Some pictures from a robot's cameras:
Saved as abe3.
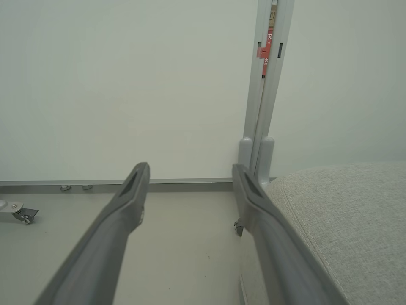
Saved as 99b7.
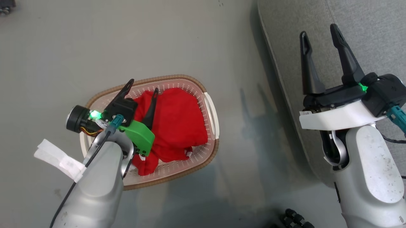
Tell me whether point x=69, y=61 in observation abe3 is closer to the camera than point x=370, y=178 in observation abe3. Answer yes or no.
No.

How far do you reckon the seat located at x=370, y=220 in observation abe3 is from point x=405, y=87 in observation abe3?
About 57.7 cm apart.

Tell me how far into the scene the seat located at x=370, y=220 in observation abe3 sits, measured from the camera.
24.2 cm from the camera.

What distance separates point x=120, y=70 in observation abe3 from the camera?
Close to 53.0 cm.

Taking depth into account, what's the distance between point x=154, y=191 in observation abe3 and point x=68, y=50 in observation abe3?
Looks like 52.4 cm.

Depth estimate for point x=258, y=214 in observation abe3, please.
Maybe 8.1 cm.

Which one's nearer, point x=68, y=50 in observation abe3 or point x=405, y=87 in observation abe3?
That's point x=68, y=50 in observation abe3.

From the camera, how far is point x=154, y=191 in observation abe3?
Around 77.6 cm.

